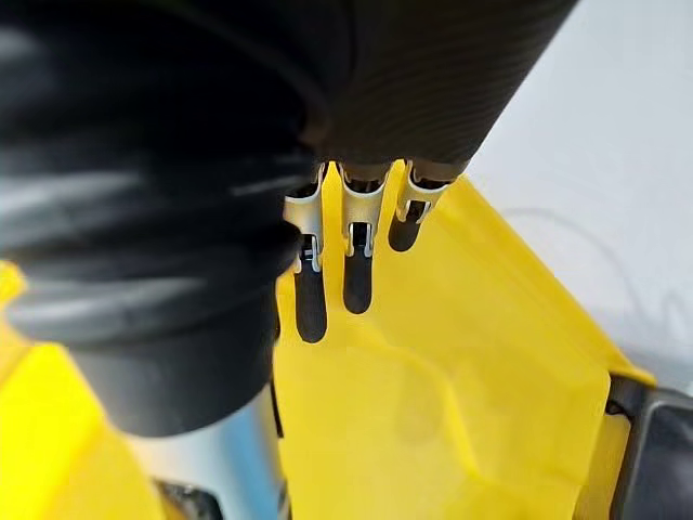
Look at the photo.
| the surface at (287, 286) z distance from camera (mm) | 161 |
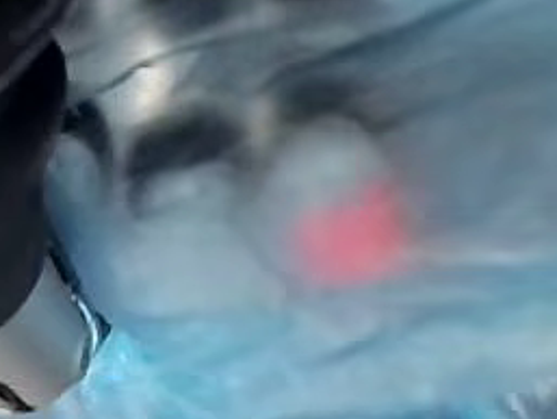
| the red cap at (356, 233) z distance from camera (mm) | 132 |
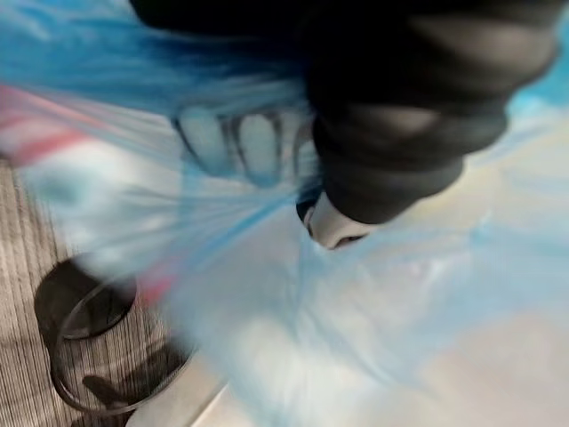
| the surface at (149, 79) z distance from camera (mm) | 109 |
